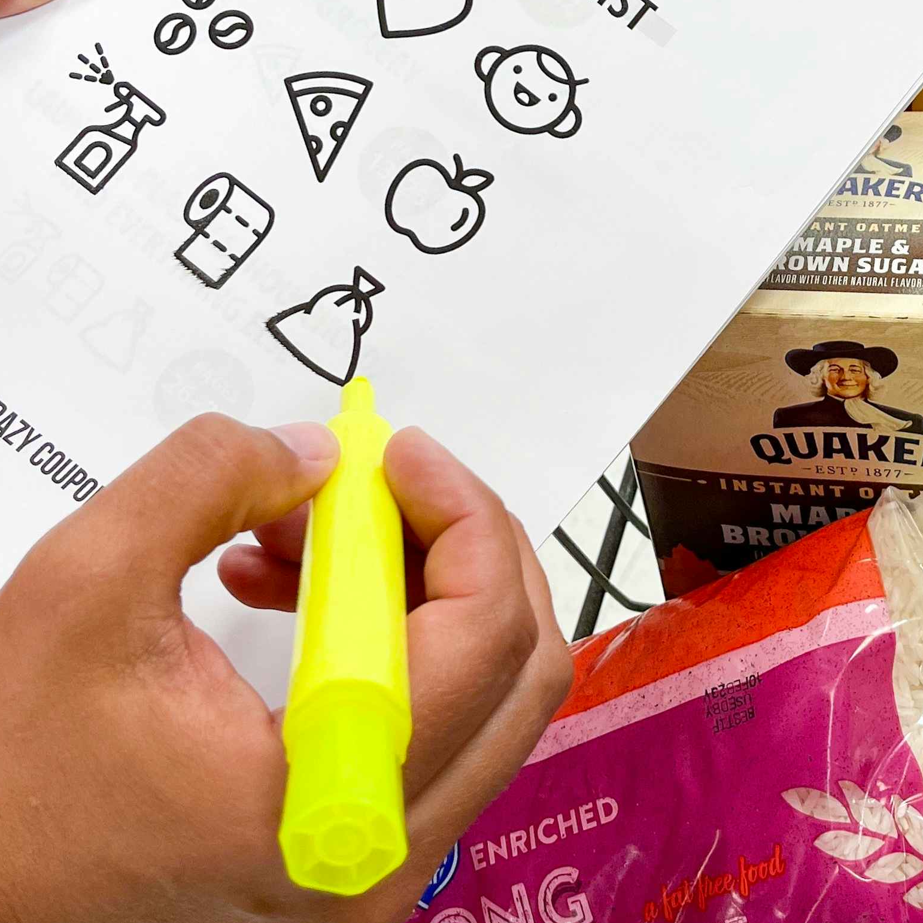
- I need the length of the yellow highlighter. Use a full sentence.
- At its longest, the yellow highlighter measures roughly 11.4 cm.
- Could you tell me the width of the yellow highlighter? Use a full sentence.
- Edge to edge, the yellow highlighter spans 2.7 cm.
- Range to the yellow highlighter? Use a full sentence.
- The yellow highlighter lies at roughly 47.7 cm from the camera.
